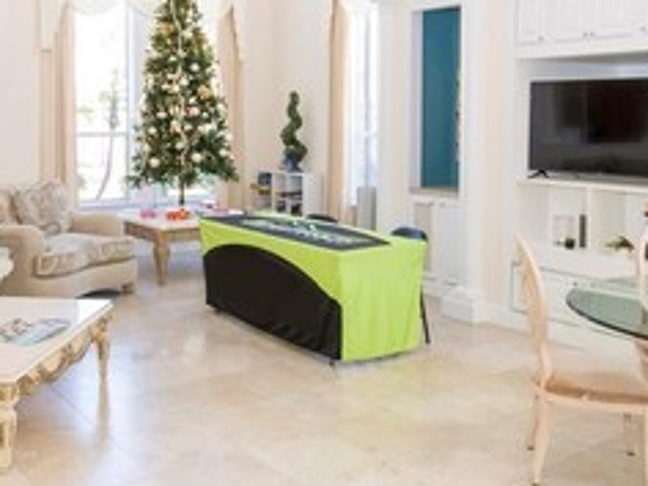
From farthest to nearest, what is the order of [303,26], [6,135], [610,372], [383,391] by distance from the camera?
[303,26], [6,135], [383,391], [610,372]

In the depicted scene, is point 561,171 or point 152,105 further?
point 152,105

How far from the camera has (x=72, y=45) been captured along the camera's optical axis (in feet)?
24.4

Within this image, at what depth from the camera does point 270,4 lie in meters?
9.06

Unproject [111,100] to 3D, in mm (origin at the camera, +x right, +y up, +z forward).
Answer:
(-2326, 1562, 8122)

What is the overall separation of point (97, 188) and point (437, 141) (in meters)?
3.67

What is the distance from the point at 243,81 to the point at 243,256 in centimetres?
385

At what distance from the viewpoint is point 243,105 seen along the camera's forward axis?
885 cm

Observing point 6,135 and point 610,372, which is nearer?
point 610,372

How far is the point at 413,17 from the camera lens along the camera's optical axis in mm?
6606

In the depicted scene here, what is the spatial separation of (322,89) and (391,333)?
13.6 feet

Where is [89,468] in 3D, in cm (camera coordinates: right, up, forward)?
(-105, -98, 348)

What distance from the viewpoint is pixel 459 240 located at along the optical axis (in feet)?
21.4

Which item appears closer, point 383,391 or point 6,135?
point 383,391

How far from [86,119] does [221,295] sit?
320cm

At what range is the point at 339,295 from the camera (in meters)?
4.77

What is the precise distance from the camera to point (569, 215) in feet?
19.0

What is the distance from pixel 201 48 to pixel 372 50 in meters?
1.76

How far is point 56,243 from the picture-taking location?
20.0ft

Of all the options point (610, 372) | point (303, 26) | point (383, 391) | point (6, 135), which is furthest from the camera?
point (303, 26)

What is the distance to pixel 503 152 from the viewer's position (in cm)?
580

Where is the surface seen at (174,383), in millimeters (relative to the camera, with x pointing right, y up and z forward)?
(-887, -789, 4555)

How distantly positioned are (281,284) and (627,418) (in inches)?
85.7
